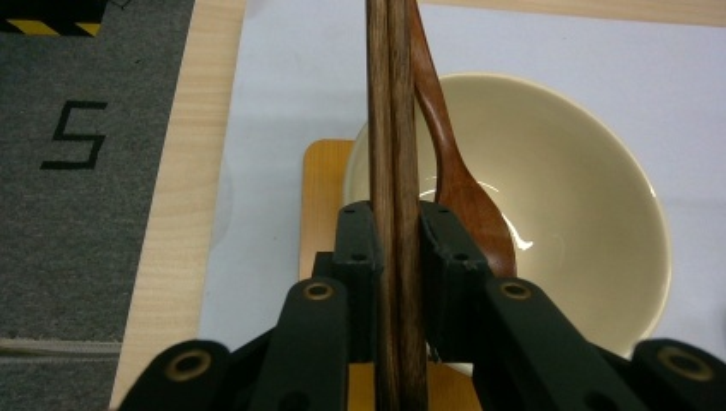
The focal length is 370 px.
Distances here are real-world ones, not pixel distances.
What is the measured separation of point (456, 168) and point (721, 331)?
0.18m

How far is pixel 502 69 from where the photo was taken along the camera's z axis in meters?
0.26

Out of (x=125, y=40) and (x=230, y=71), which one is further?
(x=125, y=40)

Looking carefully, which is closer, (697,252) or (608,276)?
(608,276)

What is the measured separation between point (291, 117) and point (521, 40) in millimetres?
179

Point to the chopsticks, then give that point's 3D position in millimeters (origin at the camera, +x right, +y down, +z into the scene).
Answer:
(394, 172), at (8, -9, 95)

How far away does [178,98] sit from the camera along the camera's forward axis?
0.24m

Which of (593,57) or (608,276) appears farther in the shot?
(593,57)

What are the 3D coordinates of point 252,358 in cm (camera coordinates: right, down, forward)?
(-1.9, 2.7, 6.5)

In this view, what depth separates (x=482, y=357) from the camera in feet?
0.24

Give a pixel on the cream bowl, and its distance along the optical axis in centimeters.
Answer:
(567, 196), 17.2 centimeters

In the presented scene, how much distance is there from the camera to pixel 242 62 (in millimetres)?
234

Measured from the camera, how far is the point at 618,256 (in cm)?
14.8

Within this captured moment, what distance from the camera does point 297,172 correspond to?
207 millimetres

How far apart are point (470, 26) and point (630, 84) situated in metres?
0.12

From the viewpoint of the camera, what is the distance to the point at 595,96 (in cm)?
25.5

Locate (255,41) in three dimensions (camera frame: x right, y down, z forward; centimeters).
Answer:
(-6.9, -10.8, 24.2)

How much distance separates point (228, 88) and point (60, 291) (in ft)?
2.57

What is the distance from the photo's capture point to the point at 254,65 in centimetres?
23.4

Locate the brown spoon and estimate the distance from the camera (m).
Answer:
[458,180], 0.149 m
